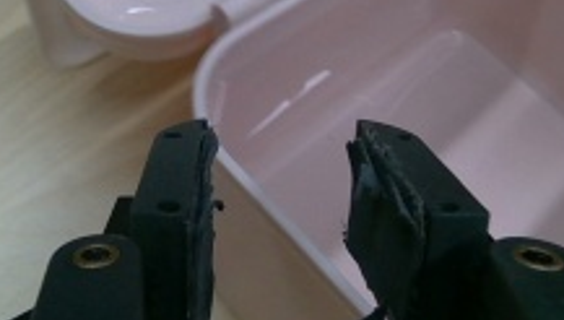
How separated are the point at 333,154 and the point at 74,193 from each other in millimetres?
124

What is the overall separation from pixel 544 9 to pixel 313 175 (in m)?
0.14

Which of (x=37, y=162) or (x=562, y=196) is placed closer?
(x=37, y=162)

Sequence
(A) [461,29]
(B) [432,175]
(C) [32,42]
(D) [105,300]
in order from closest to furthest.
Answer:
(D) [105,300]
(B) [432,175]
(C) [32,42]
(A) [461,29]

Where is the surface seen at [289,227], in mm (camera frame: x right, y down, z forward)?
(1, 15, 129)

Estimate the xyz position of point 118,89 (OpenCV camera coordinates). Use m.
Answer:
(-0.082, -0.035, 0.274)

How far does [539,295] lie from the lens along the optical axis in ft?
0.22

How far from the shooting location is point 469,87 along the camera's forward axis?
31.4 centimetres

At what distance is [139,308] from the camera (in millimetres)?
61

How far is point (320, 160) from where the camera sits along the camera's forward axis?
0.28 metres

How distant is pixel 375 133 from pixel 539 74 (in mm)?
249

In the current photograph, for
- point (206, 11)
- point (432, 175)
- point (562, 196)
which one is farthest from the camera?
point (562, 196)

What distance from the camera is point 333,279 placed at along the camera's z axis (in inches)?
4.76

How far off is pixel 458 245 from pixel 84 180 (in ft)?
0.68

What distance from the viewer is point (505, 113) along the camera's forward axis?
12.26 inches

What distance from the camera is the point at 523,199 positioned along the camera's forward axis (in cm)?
29.2

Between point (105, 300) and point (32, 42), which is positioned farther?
point (32, 42)

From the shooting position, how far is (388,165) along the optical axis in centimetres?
9.0

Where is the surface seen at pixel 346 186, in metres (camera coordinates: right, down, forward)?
(0.030, 0.012, 0.275)

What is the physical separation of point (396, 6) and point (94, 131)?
150 millimetres

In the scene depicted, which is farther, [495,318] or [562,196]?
[562,196]

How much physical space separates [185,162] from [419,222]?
3.6 cm

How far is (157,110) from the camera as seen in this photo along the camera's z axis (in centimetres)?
27.4
